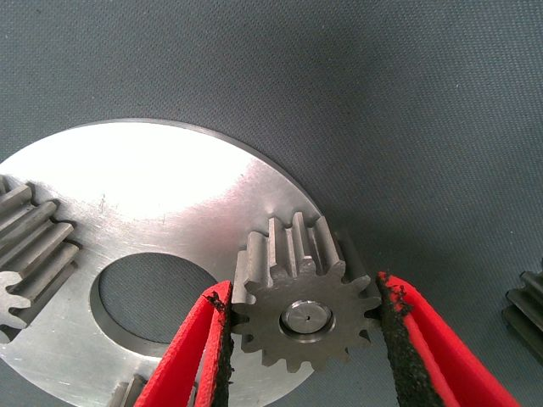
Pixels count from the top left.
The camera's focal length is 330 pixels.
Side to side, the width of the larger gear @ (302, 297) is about 38 mm.
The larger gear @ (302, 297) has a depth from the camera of 83 mm.
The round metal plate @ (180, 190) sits 102 mm from the camera.
